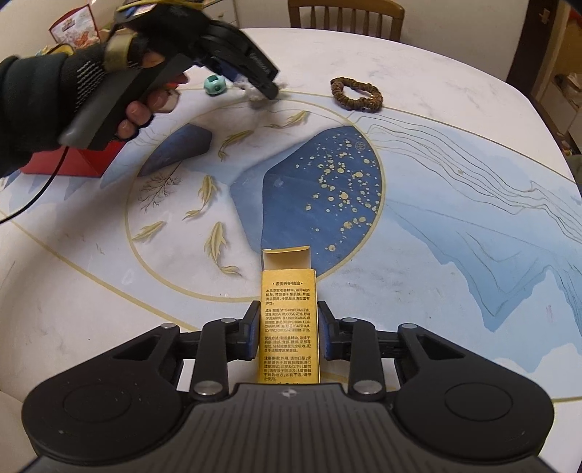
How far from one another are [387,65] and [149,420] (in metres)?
0.48

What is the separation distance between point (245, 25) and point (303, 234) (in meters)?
1.31

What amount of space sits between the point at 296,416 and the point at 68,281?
0.26m

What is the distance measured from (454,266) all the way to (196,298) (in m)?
0.19

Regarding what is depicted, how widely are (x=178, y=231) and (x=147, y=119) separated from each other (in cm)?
10.0

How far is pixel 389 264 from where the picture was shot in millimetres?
187

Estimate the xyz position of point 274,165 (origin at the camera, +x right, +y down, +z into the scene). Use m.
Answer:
(-0.013, -0.070, 0.241)

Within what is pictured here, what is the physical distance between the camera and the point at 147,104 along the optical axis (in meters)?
0.18

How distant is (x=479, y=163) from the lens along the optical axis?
0.23 m

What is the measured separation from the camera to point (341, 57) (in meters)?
0.36

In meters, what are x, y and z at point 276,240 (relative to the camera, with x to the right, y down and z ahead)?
(-0.008, -0.002, 0.202)

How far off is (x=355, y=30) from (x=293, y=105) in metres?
0.92

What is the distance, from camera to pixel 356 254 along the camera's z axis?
19.2 centimetres

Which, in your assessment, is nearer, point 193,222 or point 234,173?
point 193,222

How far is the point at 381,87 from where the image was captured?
1.012 ft

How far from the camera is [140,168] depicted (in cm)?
25.9

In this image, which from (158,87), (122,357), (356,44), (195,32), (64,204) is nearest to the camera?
(122,357)

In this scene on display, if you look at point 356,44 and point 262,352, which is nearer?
point 262,352

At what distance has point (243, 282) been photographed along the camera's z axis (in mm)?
187

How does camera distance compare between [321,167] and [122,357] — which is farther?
[321,167]

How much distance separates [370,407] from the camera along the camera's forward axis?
49 millimetres

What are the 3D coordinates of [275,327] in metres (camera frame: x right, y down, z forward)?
(-0.006, 0.040, 0.125)

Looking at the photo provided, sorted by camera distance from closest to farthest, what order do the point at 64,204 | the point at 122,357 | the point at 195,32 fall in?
1. the point at 122,357
2. the point at 195,32
3. the point at 64,204
